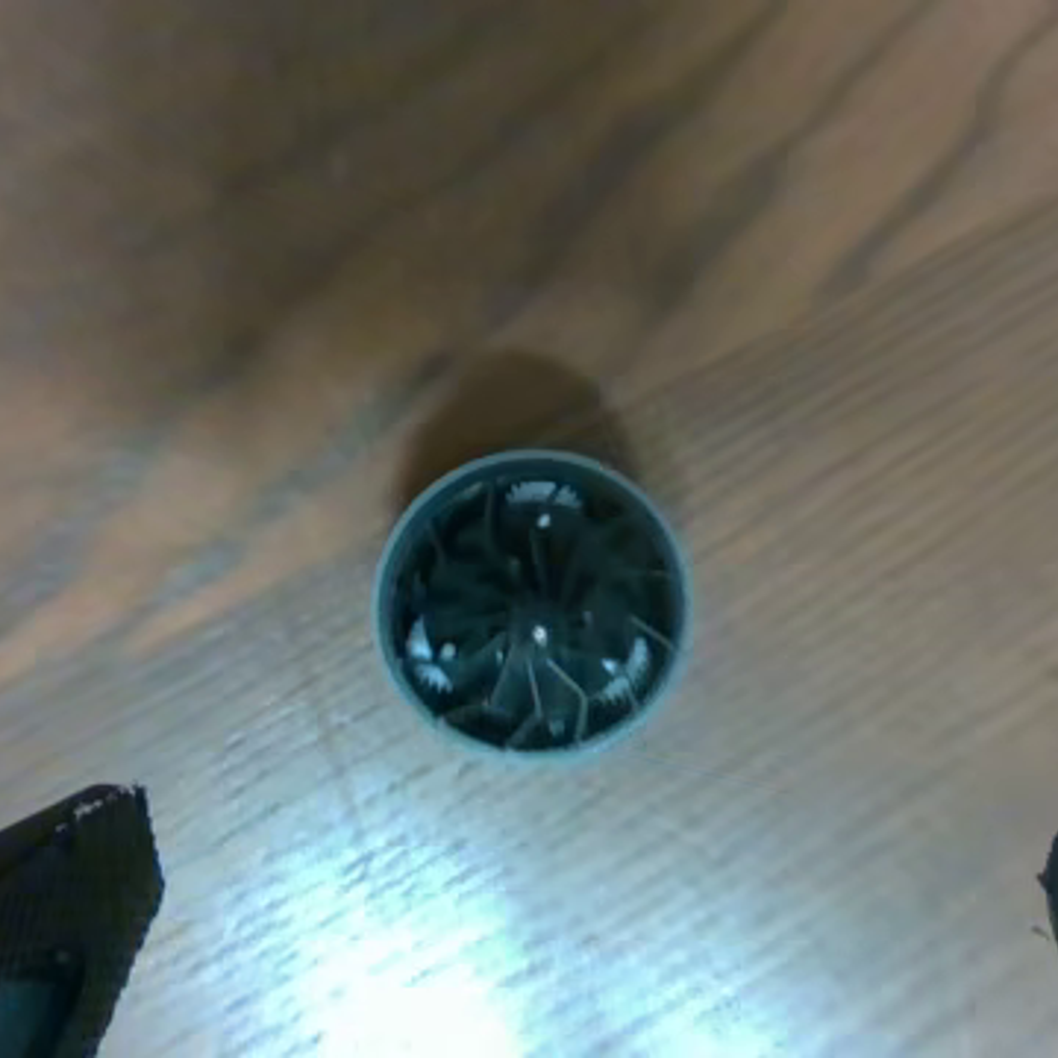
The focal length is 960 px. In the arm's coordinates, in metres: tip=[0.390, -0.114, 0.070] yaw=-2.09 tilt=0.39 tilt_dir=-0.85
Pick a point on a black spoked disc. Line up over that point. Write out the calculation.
Black spoked disc: at (530, 577)
Going straight down, the gripper lands at: (543, 721)
Error right in the picture ≈ -0.003 m
Error up in the picture ≈ 0.023 m
Picture right, in the arm's axes = (cos(yaw), sin(yaw)) = (cos(-2.09), sin(-2.09)) = (-0.496, -0.868)
Picture up, in the arm's axes = (-sin(yaw), cos(yaw)) = (0.868, -0.496)
Move = error right × picture right + error up × picture up = -0.003 × (-0.496, -0.868) + 0.023 × (0.868, -0.496) = (0.021, -0.009) m
Target = tip + move = (0.390, -0.114) + (0.021, -0.009) = (0.411, -0.123) m
Length of the move = √(0.021² + (-0.009)²) = 0.023 m
Lined up already (within 0.02 m)? 0.023 ≥ 0.02, so no
